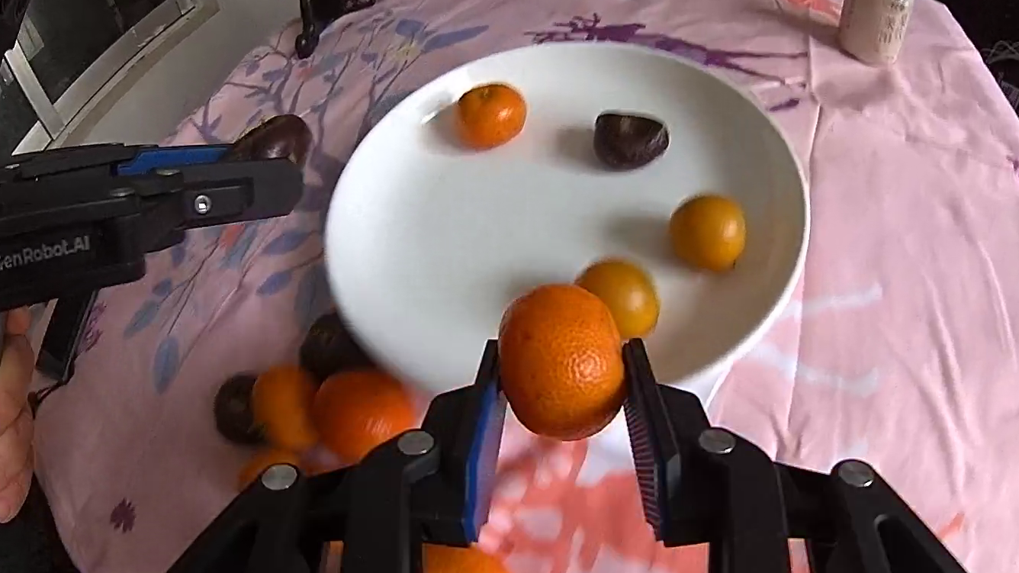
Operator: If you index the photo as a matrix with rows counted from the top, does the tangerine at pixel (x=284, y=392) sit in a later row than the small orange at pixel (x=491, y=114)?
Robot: yes
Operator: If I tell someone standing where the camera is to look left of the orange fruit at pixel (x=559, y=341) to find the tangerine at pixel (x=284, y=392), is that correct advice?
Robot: yes
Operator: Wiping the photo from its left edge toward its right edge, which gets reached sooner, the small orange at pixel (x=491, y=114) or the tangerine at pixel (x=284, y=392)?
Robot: the tangerine
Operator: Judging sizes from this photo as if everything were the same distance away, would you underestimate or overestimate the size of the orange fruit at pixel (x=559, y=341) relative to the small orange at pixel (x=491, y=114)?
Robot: overestimate
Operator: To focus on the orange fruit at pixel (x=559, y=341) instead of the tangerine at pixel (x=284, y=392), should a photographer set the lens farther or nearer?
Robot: nearer
